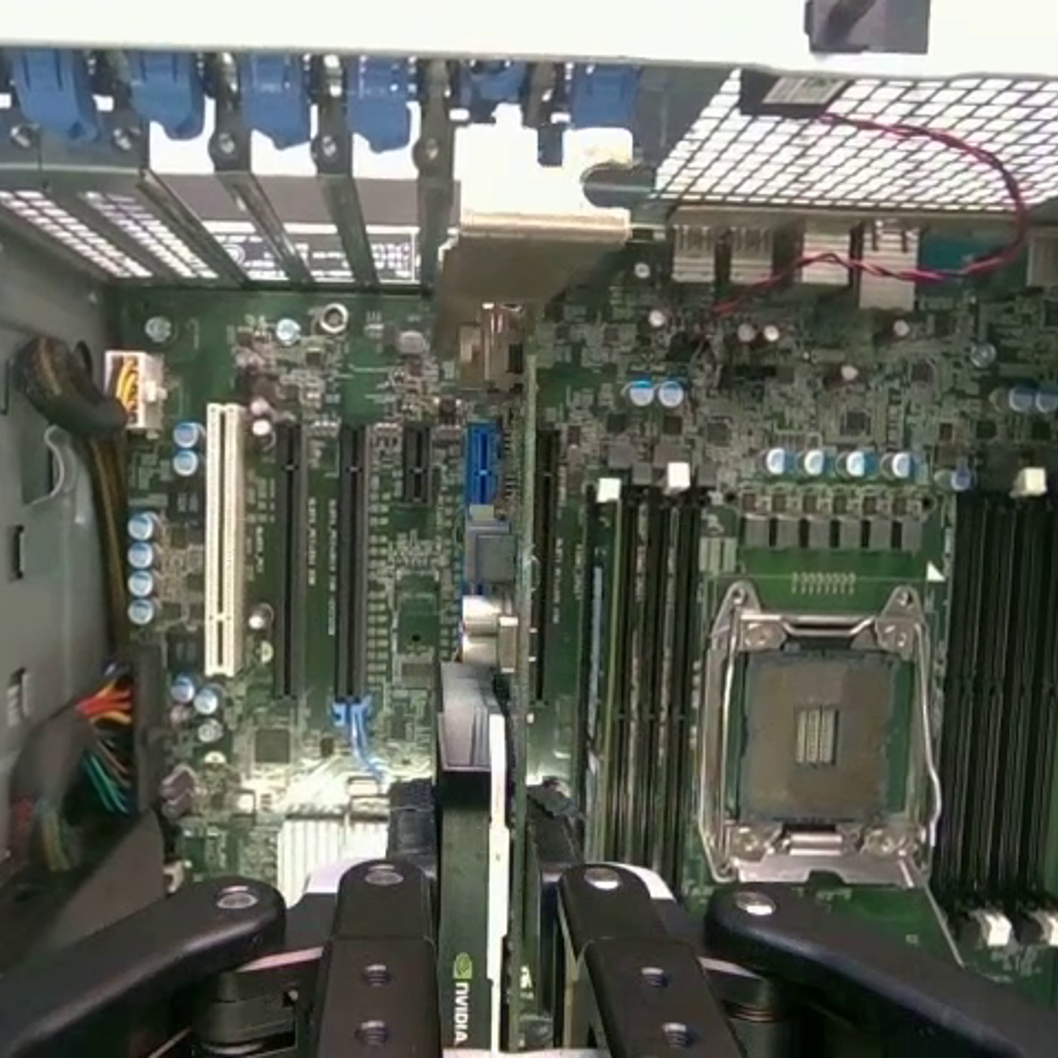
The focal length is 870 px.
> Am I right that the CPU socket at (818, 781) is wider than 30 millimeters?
Yes.
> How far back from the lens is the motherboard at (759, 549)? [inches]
11.3 inches.
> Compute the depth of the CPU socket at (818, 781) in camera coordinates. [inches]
11.4 inches.
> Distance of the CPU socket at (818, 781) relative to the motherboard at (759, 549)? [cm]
8.1 centimeters.
